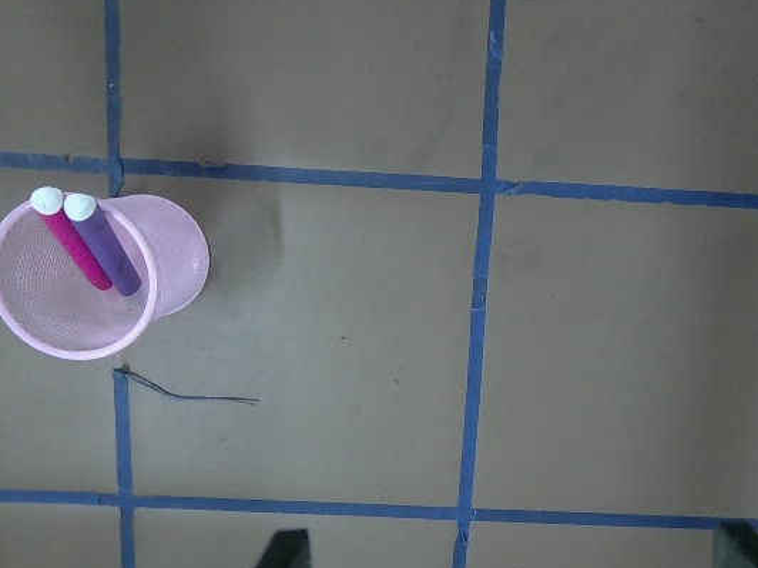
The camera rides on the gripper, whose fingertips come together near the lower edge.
1. how to center the jaws on the pink pen near (46,201)? left or right, up or down, how much
Give it in meters. A rough figure will do.
left 0.22, up 0.09
2. How far forward is the pink pen near (46,201), measured from the fingertips along where the gripper points (meters)? A rough figure will do. Leave out the unit.
0.17
